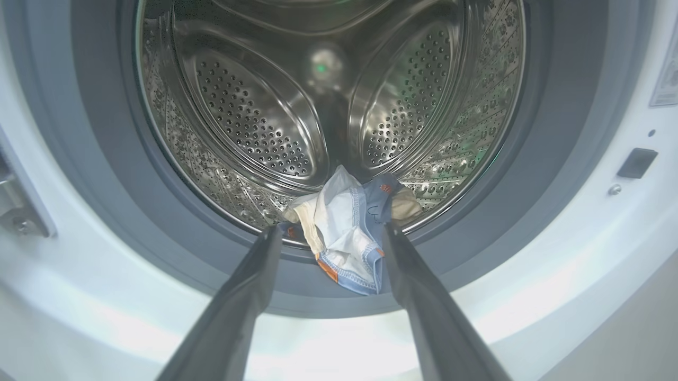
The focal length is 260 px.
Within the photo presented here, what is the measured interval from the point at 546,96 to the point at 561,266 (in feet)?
0.47

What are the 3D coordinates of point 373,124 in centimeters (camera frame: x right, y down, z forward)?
(6.5, -15.2, 49.6)

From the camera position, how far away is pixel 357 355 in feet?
0.90

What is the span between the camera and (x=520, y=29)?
0.19m

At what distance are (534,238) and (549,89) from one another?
11.5 cm

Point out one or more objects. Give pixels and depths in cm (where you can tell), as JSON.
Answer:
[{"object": "grey rubber ring", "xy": [95, 158]}, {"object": "clothes", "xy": [345, 233], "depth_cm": 27.5}]

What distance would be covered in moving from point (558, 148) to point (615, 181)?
44 millimetres

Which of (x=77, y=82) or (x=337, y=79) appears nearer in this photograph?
(x=77, y=82)

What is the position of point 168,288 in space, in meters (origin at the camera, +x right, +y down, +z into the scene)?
(-0.138, 0.069, 0.206)

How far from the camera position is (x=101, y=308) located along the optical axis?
204 millimetres

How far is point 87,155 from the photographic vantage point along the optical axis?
0.14m

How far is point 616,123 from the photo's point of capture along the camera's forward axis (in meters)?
0.16

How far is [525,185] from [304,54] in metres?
0.38

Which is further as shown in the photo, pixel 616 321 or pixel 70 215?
pixel 616 321

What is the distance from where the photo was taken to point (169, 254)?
0.18 m

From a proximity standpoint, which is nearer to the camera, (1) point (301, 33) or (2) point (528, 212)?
(2) point (528, 212)

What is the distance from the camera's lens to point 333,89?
1.484 feet

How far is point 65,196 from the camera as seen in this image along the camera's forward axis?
14.6 centimetres
